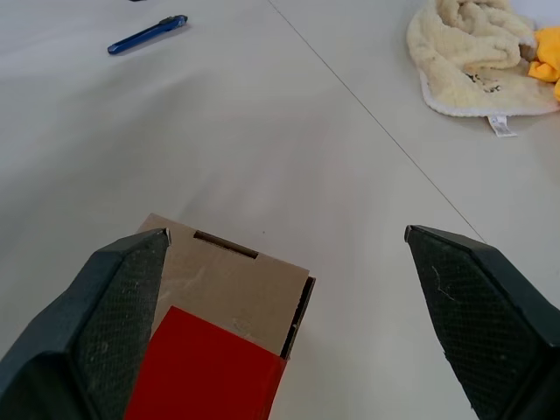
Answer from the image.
1. The surface at column 252, row 351 and the surface at column 473, row 135: which is further from the camera?
surface at column 473, row 135
2. Compare the surface at column 389, row 64 with the surface at column 168, row 241: which one is closer to the camera?
surface at column 168, row 241
3. What is the true 3D distance from the surface at column 168, row 241 to the surface at column 290, row 318? Report lengths in meters. Just the number.
0.065
4. Tell me how far into the scene the surface at column 290, row 318 sits, measured from the camera. Report lengths in meters. Just the number.
0.143
5. Can you tell how far the surface at column 266, row 362 is from the camera? Report lengths in meters. Just the number.
0.126
